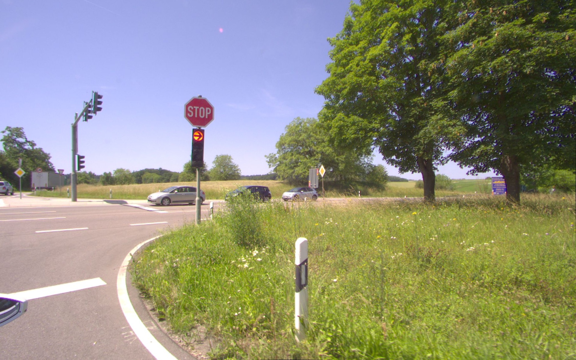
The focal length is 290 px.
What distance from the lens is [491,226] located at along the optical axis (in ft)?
24.1

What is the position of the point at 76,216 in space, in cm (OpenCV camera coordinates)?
(-1021, 143, 1416)

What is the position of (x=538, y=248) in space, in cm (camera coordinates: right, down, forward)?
(461, 112, 541)

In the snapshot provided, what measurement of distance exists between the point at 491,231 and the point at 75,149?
84.2 ft

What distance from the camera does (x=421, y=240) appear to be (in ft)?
20.3

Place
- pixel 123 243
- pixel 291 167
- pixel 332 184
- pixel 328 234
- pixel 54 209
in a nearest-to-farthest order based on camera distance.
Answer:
pixel 328 234
pixel 123 243
pixel 54 209
pixel 291 167
pixel 332 184

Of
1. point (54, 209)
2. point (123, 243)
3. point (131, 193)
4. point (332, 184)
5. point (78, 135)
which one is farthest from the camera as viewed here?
point (332, 184)

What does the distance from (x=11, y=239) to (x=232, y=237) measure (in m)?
6.59

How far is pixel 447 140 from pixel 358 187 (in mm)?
46226

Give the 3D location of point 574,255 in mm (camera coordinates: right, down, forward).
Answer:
(4442, 1043, 4570)

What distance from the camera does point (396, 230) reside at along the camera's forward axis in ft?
21.7

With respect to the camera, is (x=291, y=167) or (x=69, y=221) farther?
(x=291, y=167)

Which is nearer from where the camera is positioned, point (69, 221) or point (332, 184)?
point (69, 221)

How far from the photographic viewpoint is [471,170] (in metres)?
14.8

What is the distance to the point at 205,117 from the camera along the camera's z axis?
30.5ft

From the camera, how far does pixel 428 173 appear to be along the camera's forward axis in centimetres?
1545

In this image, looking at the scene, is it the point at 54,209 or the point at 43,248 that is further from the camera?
the point at 54,209

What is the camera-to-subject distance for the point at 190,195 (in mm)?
22937

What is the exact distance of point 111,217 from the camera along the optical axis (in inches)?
568

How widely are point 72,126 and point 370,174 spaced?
161 feet

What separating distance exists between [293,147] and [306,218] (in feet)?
147

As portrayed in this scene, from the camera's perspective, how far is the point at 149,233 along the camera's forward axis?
9.76m

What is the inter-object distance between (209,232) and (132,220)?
7.64 meters
